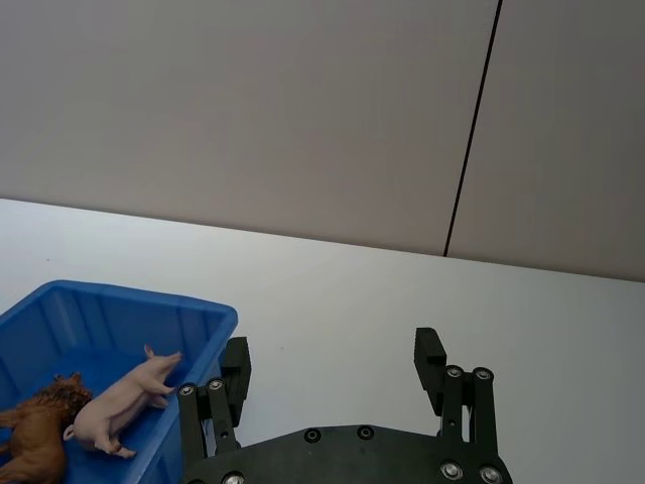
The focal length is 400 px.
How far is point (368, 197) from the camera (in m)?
0.524
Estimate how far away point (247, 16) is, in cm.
44.8
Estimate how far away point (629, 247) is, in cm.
48.0
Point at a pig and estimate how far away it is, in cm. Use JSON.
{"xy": [97, 426], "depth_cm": 27.2}
